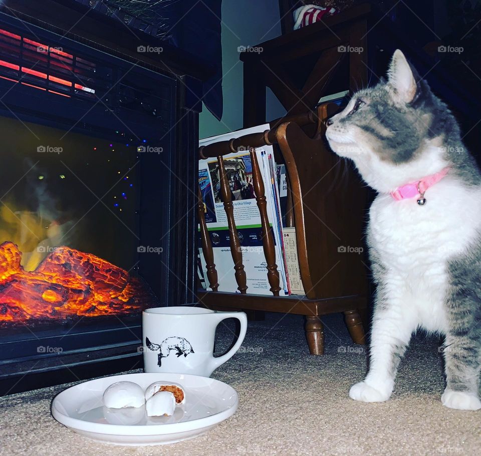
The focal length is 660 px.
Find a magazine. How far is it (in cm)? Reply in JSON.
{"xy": [242, 215], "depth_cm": 104.5}
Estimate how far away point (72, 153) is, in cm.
81.4
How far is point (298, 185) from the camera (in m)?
0.940
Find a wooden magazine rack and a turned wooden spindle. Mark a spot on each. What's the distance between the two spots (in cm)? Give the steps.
Wooden magazine rack: pixel (313, 223), depth ≈ 95.7 cm
Turned wooden spindle: pixel (265, 225), depth ≈ 99.5 cm
Difference across the image ≈ 6.8 cm
Depth difference = 99.5 − 95.7 = 3.8 cm
Distance = √(difference across the image² + depth difference²) = √(6.8² + 3.8²) = 7.8 cm
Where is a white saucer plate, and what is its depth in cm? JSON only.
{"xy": [137, 421], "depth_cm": 64.7}
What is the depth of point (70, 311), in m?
0.809
